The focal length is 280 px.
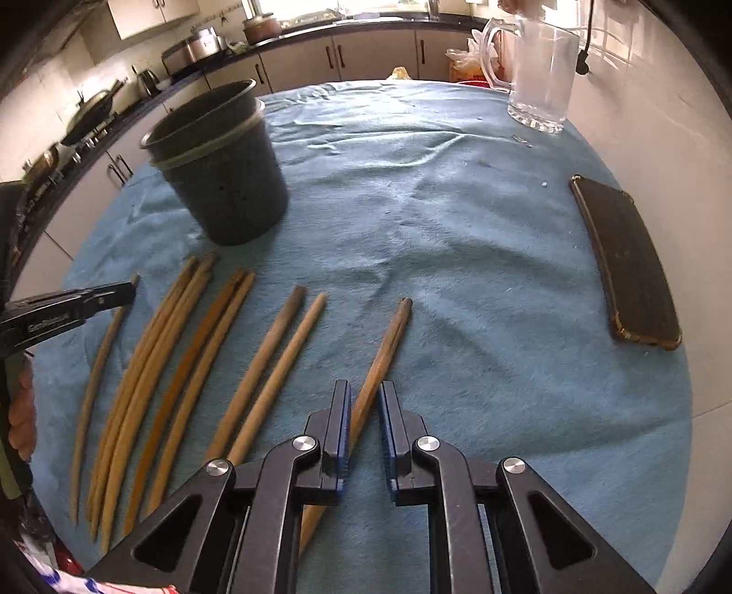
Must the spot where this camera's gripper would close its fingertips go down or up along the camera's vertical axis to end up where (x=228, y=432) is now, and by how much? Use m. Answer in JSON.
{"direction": "down", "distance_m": 0.024}

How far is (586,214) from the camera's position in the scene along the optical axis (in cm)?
16.0

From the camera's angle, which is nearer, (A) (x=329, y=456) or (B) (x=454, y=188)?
(A) (x=329, y=456)

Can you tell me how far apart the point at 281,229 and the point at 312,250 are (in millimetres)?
36

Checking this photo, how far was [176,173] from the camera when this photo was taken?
0.124 m

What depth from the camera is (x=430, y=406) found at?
0.406ft

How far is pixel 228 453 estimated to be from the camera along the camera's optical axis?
0.401 feet

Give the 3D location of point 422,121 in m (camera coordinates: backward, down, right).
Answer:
(-0.245, -0.209, 0.066)

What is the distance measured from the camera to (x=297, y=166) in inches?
8.90

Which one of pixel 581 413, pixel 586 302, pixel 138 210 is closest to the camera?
pixel 581 413

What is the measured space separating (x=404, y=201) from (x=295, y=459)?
175mm

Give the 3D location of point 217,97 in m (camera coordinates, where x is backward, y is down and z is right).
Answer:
(-0.134, -0.155, -0.102)

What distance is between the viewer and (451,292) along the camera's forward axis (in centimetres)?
14.9

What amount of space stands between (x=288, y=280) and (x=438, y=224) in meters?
0.102

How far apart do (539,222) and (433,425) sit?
6.26 inches

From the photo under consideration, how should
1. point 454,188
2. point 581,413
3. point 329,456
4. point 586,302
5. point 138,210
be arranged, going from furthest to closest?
point 138,210
point 454,188
point 586,302
point 581,413
point 329,456

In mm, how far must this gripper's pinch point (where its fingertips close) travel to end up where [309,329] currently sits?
45

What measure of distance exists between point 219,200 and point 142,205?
22.7 cm

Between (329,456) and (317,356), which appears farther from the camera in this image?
(317,356)

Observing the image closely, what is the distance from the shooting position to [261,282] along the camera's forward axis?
16.9 centimetres

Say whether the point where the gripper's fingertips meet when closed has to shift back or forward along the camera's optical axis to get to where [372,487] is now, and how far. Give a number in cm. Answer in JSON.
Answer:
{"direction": "back", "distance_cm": 1.9}

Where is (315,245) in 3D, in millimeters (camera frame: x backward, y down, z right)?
(-177, -46, -29)

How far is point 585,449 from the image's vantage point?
3.85 inches

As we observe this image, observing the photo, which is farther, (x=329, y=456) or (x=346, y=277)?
(x=346, y=277)

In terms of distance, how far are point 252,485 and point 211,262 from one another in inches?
6.60

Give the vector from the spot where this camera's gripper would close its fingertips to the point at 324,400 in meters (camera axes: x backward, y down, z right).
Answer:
(-0.002, 0.004, -0.019)

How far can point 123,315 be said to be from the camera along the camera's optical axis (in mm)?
177
